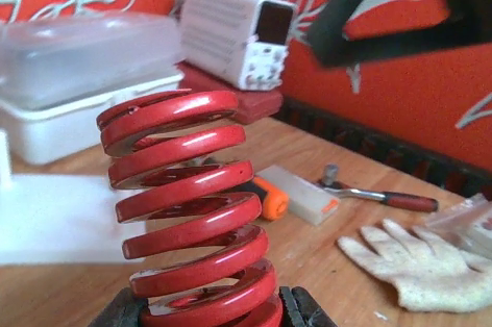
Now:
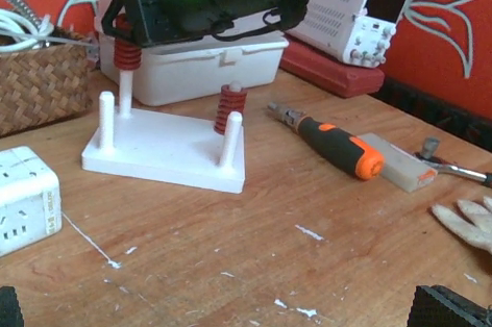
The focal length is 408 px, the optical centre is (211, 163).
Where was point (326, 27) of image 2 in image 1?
[220, 54]
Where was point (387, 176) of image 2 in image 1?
[293, 211]
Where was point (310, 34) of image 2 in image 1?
[205, 62]
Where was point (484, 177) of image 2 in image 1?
[381, 196]
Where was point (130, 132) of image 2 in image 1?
[11, 209]
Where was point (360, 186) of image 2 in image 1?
[268, 228]
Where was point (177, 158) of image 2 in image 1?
[68, 233]
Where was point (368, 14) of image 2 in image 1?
[258, 39]
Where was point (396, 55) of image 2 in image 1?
[291, 75]
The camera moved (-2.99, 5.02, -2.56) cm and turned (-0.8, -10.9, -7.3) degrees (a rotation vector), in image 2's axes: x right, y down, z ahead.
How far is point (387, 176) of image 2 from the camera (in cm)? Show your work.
Same point in image 1: (293, 211)
Lens distortion: small
Without the rotation = (293, 211) rotated by (0.8, 10.9, 7.3) degrees = (371, 224)
Parallax in y = 224 − 176 = 48 px
Pixels from centre = 224 − 163 = 61 px
Depth = (focal length × move down − pixels from centre × move ahead) / parallax = (408 × 5.02 − 61 × (-2.56)) / 48 = (2048.16 − (-156.16)) / 48 = 2204.32 / 48 = 45.9 cm
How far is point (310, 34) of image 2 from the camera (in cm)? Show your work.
Same point in image 1: (205, 62)
Lens distortion: small
Without the rotation = (205, 62) rotated by (0.8, 10.9, 7.3) degrees = (297, 59)
Parallax in y = 59 − 34 = 25 px
Pixels from centre = 59 − 163 = -104 px
Depth = (focal length × move down − pixels from centre × move ahead) / parallax = (408 × 5.02 − (-104) × (-2.56)) / 25 = (2048.16 − 266.24) / 25 = 1781.92 / 25 = 71.3 cm
